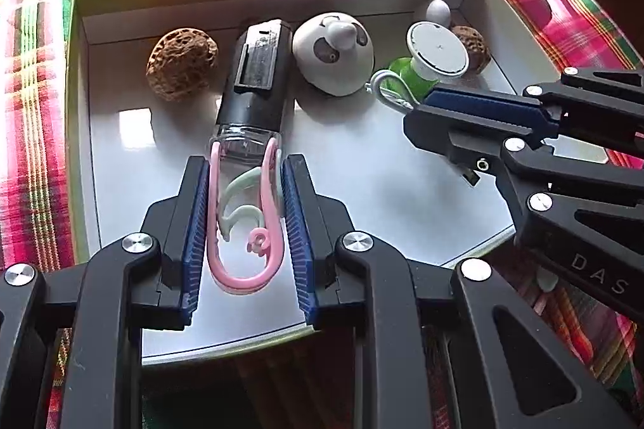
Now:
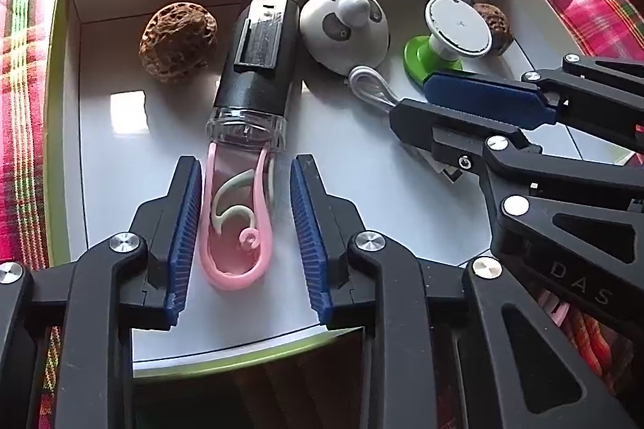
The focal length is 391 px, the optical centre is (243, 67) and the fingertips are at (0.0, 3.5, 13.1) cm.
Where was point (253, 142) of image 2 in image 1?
[252, 156]
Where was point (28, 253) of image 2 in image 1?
[44, 259]
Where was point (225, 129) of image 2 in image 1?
[226, 144]
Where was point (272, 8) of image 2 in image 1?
[267, 34]
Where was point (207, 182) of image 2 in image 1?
[213, 187]
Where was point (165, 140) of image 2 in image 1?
[171, 154]
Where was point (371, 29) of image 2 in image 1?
[358, 52]
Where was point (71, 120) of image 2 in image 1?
[84, 136]
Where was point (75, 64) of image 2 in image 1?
[85, 84]
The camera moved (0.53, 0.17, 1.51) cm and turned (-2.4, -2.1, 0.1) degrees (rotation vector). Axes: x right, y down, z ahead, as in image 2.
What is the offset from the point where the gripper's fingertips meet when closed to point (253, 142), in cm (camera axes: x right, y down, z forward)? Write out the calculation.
In image 1: (252, 156)
Lens distortion: small
With the camera's turn undone = (252, 156) rotated by (2.4, 2.1, -0.1) degrees = (266, 139)
Parallax in x = 266 − 253 = 13 px
Pixels from centre = 266 − 243 = 23 px
Depth = (focal length × move right − pixels from centre × move ahead) ÷ parallax = (391 × 0.53 − 23 × 1.51) ÷ 13 = (207.23 − 34.73) ÷ 13 = 172.5 ÷ 13 = 13.3 cm
Right of the camera = (x − centre x) × depth ÷ focal length = (253 − 243) × 13.3 ÷ 391 = 0.3 cm
Down from the camera = (y − centre y) × depth ÷ focal length = (142 − 67) × 13.3 ÷ 391 = 2.6 cm
Offset = (right, down, depth) − fingertips = (0.3, 2.6, 13.3) − (0.0, 3.5, 13.1) = (0.3, -0.9, 0.2) cm
Between the fingers? yes
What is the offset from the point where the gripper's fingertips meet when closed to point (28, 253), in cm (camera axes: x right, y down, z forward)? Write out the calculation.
In image 1: (44, 259)
Lens distortion: too large to triangulate
Estimated depth ≈ 11.1 cm
Right of the camera ≈ -7.5 cm
Down from the camera ≈ 6.5 cm
Offset = (right, down, depth) − fingertips = (-7.5, 6.5, 11.1) − (0.0, 3.5, 13.1) = (-7.5, 3.0, -2.0) cm
Between the fingers? no
